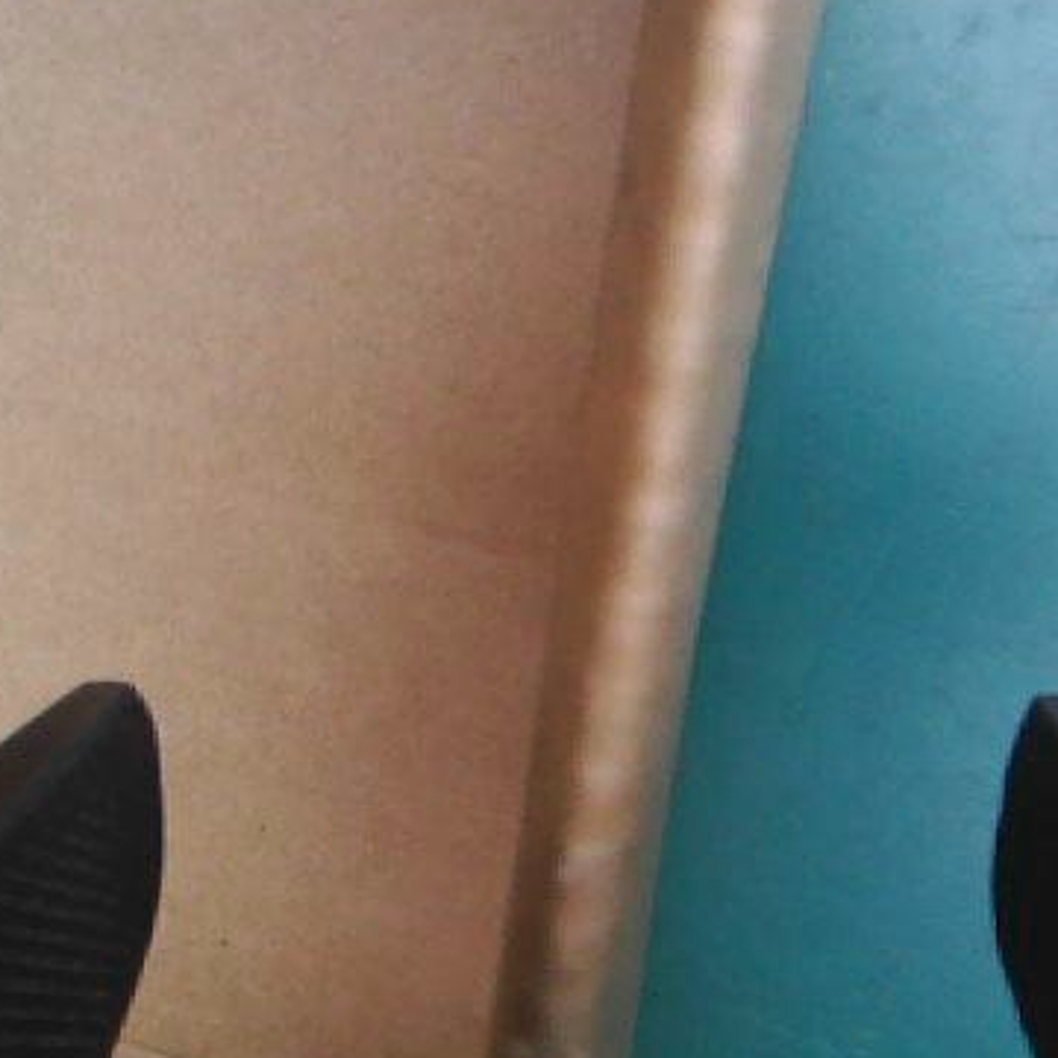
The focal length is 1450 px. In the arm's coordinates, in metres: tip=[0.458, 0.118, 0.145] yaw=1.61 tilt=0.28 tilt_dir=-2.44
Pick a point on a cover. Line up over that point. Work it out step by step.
Cover: at (680, 304)
Going straight down, the gripper lands at: (657, 606)
Gap right in the picture ≈ 0.001 m
Gap up in the picture ≈ 0.038 m
Picture right, in the arm's axes = (cos(yaw), sin(yaw)) = (cos(1.61), sin(1.61)) = (-0.039, 0.999)
Picture up, in the arm's axes = (-sin(yaw), cos(yaw)) = (-0.999, -0.039)
Move = gap right × picture right + gap up × picture up = 0.001 × (-0.039, 0.999) + 0.038 × (-0.999, -0.039) = (-0.038, 0.000) m
Target = tip + move = (0.458, 0.118) + (-0.038, 0.000) = (0.420, 0.118) m
Distance to move = √((-0.038)² + 0.000²) = 0.038 m
Lined up already (within 0.02 m)? 0.038 ≥ 0.02, so no
